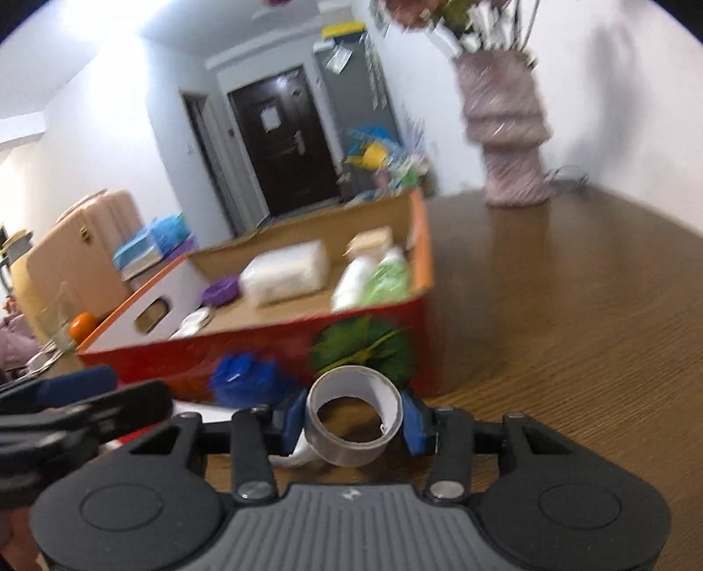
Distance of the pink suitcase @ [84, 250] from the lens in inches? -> roughly 17.3 in
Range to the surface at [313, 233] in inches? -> roughly 14.8 in
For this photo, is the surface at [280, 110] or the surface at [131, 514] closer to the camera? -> the surface at [131, 514]
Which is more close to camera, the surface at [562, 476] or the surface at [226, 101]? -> the surface at [562, 476]
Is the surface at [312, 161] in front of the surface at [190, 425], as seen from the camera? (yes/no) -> no
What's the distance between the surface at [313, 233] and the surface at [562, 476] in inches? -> roughly 14.2 in
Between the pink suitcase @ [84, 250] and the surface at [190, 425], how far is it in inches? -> roughly 23.4 in
